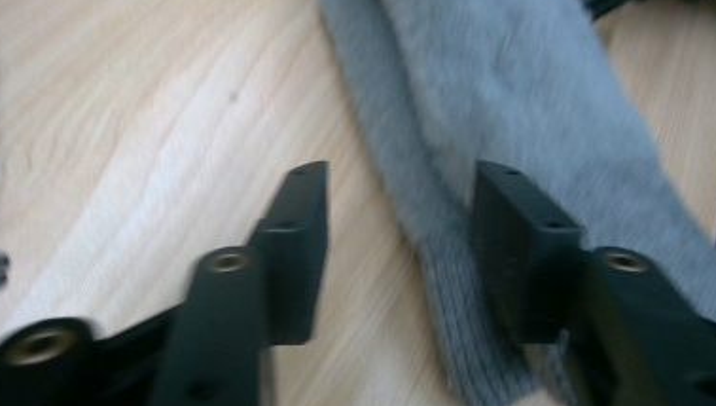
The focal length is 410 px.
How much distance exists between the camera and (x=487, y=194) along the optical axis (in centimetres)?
10.0

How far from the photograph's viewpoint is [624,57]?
0.25m

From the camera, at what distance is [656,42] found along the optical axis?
259 mm

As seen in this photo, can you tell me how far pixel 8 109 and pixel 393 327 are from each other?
0.17 meters

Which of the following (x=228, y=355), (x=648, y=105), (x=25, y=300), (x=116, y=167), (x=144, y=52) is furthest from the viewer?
(x=648, y=105)

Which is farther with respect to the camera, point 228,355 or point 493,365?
point 493,365

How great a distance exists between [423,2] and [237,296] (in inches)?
5.94

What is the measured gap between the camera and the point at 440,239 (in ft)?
0.53

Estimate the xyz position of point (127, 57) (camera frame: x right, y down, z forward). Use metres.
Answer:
(-0.099, -0.063, 0.180)

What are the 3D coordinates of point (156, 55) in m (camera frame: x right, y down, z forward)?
(-0.088, -0.065, 0.183)

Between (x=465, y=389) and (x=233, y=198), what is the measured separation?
0.11m

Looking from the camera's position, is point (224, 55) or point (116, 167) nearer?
point (116, 167)

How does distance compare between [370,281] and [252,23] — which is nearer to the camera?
[370,281]

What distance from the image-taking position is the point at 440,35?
0.548ft

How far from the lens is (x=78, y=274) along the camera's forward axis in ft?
0.47

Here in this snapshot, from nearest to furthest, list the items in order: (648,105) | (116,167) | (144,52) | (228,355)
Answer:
1. (228,355)
2. (116,167)
3. (144,52)
4. (648,105)

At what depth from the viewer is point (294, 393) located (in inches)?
5.54

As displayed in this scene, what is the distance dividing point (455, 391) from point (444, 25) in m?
0.14

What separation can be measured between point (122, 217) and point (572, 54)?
0.644ft

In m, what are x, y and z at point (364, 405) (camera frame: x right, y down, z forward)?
(0.002, 0.071, 0.143)

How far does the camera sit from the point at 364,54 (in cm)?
19.1

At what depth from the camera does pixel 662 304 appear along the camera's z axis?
0.06 m

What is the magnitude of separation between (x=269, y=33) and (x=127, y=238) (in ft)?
0.37
